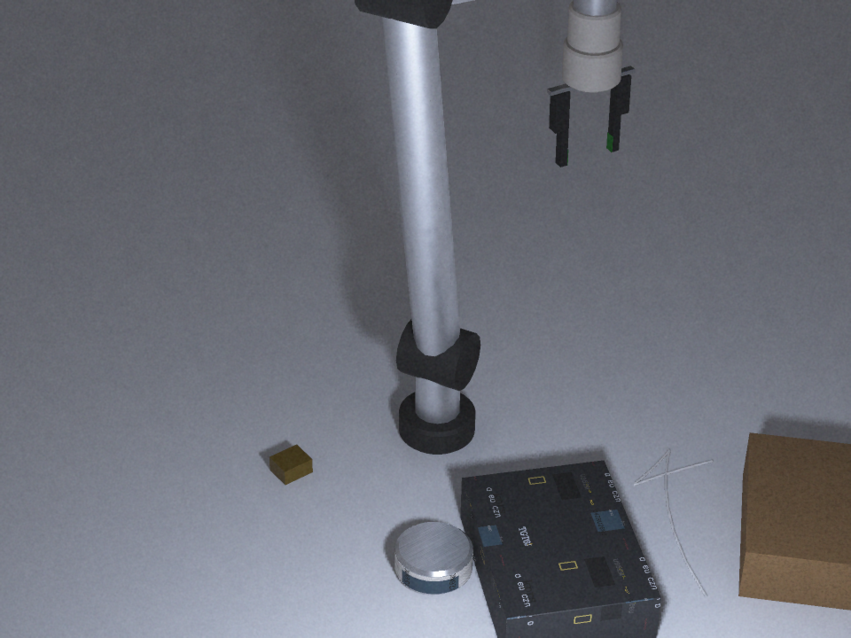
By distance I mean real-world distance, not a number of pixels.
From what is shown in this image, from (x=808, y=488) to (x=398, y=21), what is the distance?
70.7 centimetres

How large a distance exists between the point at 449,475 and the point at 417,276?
0.27 metres

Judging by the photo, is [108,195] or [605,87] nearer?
[605,87]

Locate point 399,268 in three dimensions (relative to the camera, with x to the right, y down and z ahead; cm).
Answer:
(-3.5, -6.7, 245.6)

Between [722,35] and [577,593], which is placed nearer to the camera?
[577,593]

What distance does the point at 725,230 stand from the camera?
2539 millimetres

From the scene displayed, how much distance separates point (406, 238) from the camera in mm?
1965

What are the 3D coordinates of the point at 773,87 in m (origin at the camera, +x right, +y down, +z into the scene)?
(0.544, -0.363, 2.859)

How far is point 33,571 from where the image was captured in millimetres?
1993

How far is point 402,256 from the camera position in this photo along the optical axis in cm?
247.9

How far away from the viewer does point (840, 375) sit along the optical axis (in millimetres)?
2286

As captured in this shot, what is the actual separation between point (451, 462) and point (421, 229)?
0.34m

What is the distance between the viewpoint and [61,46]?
2933 millimetres

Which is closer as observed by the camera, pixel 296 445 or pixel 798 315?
pixel 296 445

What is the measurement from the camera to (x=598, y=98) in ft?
9.26

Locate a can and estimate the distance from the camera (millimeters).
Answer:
[433, 557], 1969 millimeters

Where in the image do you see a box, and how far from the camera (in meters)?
[558, 555], 1.936 meters

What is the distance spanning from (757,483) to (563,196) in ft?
2.30

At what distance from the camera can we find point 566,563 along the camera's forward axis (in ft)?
6.32
